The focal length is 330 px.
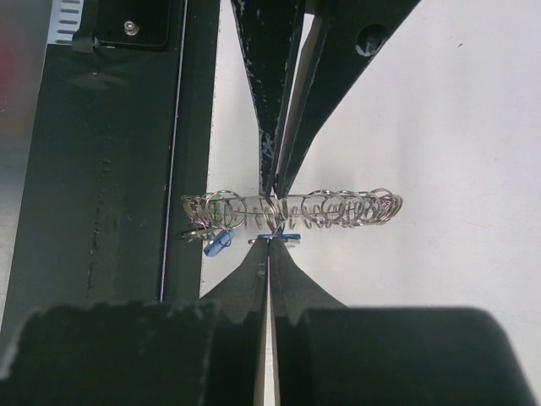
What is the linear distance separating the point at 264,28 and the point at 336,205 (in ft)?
0.758

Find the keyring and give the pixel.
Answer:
(338,208)

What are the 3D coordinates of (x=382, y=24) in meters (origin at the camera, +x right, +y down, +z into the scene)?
(0.031, -0.050, 0.090)

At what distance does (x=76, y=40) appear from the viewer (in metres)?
0.321

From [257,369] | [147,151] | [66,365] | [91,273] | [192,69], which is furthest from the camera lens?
[192,69]

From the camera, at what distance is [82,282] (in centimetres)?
29.1

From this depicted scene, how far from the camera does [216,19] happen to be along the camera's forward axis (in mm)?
346

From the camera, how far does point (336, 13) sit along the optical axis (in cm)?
8.8

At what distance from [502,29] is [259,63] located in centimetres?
41.7

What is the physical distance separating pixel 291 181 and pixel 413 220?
0.230m

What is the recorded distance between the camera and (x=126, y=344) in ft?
0.103

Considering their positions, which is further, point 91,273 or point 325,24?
point 91,273

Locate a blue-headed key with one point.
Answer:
(292, 237)

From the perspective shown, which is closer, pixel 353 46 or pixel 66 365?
pixel 66 365

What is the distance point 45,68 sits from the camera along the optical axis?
31.7 centimetres

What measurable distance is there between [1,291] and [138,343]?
343mm

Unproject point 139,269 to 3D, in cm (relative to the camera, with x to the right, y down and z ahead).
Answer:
(-12.0, 5.6, 29.9)

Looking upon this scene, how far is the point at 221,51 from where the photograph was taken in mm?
341

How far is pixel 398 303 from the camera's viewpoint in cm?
31.9
